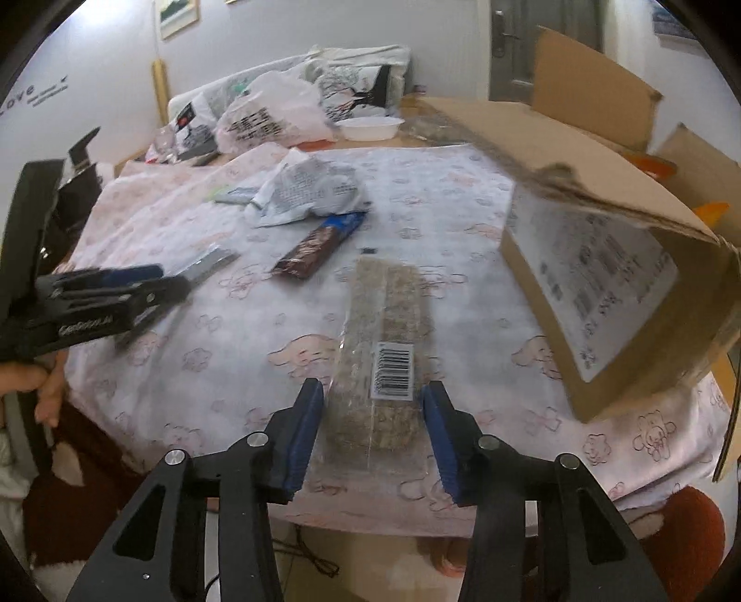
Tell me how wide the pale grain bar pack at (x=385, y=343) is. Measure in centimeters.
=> 4.1 centimeters
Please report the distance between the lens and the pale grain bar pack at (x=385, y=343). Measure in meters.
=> 0.141 meters
